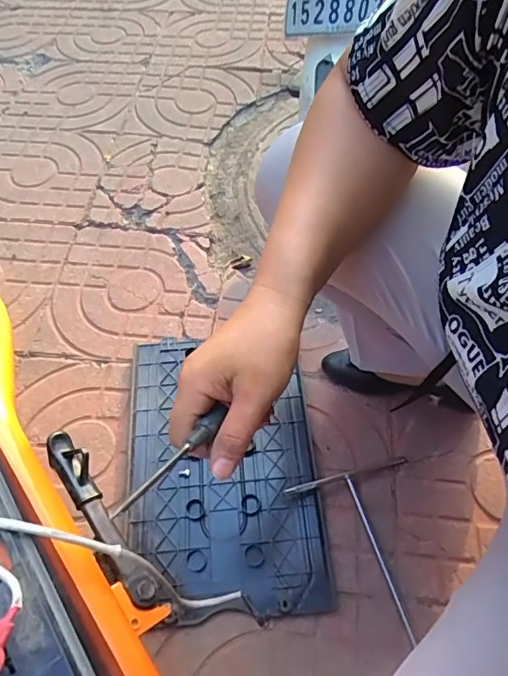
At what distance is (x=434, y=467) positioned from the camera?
2.251ft

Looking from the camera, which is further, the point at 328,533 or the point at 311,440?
the point at 311,440

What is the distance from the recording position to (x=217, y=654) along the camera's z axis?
57.5cm

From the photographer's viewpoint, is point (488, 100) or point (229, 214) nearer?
point (488, 100)

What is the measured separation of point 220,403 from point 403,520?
1.434 ft

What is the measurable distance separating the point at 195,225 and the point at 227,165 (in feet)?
0.681

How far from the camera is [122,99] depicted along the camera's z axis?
45.72 inches

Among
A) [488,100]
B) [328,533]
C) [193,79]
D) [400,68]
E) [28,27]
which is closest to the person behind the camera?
[488,100]

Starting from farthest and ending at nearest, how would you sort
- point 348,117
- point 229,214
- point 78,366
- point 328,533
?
point 229,214
point 78,366
point 328,533
point 348,117

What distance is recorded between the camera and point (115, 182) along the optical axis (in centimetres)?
101.1

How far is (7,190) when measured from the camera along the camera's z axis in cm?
100.1

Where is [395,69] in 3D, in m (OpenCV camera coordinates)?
(0.092, -0.174, 0.314)

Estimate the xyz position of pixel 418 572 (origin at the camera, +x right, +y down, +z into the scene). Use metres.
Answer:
(0.206, 0.293, 0.616)

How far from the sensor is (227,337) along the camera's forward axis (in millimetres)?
323

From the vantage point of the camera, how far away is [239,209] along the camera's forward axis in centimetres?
101.2

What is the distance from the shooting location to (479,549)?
2.044 ft

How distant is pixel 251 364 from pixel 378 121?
202 millimetres

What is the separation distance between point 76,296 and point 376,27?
0.681 m

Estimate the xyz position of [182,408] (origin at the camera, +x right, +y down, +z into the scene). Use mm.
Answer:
(-47, 46, 322)

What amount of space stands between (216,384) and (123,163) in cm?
86.2

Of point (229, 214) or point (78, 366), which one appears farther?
point (229, 214)

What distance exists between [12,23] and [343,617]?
1.605m

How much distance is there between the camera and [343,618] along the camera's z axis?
0.591m
